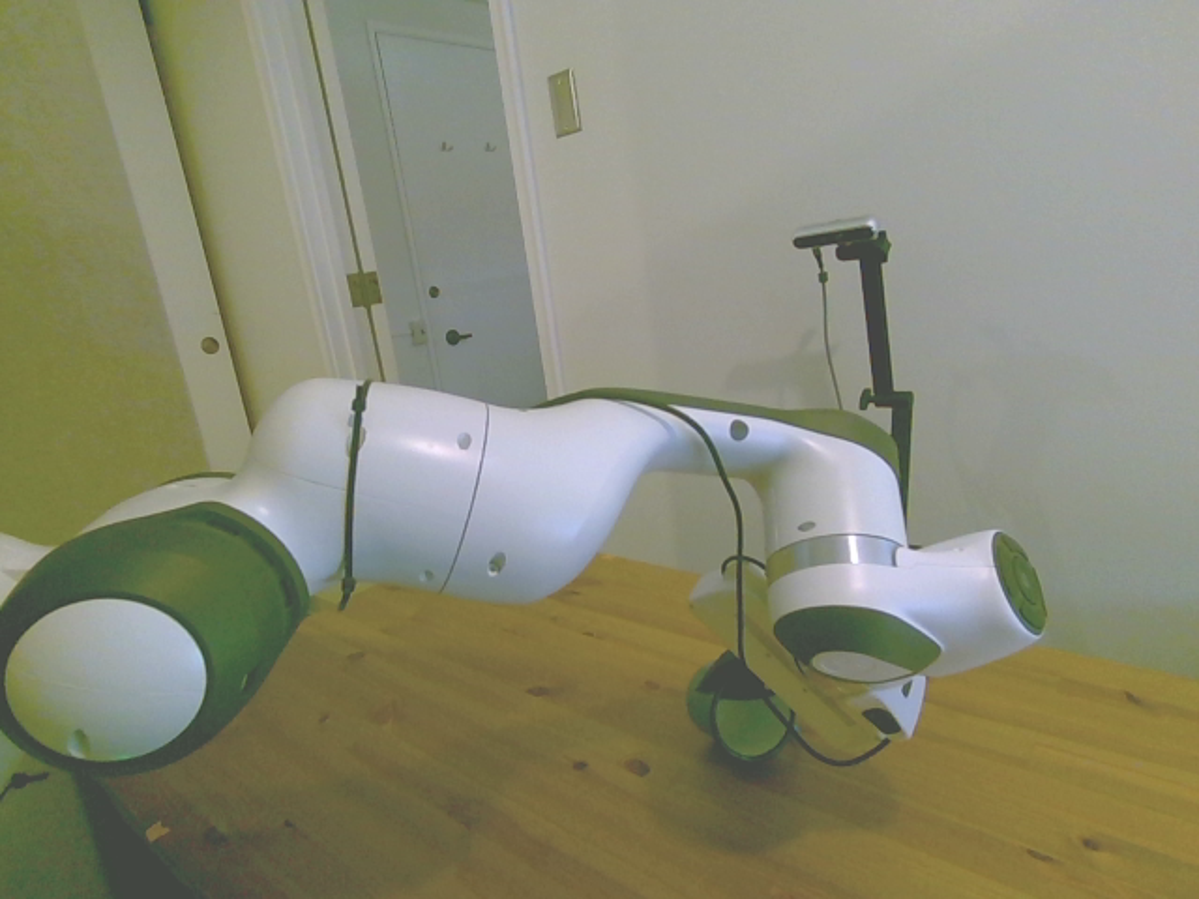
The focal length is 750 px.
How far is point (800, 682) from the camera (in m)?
0.62
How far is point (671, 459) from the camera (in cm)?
48.8
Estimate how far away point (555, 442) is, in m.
0.39
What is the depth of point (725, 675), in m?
0.69
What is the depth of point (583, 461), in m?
0.39
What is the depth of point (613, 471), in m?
0.41
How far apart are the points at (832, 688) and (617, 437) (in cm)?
29.0
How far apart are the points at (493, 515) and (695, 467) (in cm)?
18.7
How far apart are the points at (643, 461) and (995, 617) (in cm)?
23.5
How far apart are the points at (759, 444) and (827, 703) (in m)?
0.26
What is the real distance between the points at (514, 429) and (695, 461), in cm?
15.8
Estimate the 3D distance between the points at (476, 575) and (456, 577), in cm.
1.0
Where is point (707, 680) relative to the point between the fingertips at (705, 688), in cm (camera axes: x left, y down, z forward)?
0.2, -1.6, -2.9
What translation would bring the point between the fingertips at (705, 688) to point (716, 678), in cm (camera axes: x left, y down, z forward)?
-0.5, -2.1, -3.9
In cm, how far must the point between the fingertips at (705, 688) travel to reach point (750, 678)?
6.3
